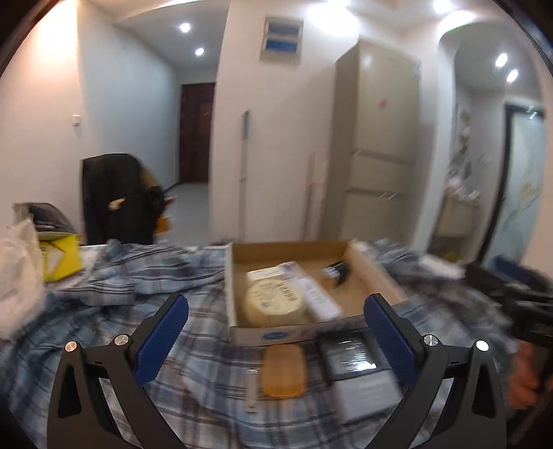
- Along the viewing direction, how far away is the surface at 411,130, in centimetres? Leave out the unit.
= 110.4
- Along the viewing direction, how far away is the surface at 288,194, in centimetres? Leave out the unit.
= 172.5
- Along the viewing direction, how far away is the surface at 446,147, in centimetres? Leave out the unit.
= 123.2
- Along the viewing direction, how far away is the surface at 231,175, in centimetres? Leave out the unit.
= 161.8
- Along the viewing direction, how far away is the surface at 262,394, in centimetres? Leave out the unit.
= 16.6
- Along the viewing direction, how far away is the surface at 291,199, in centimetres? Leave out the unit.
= 174.0
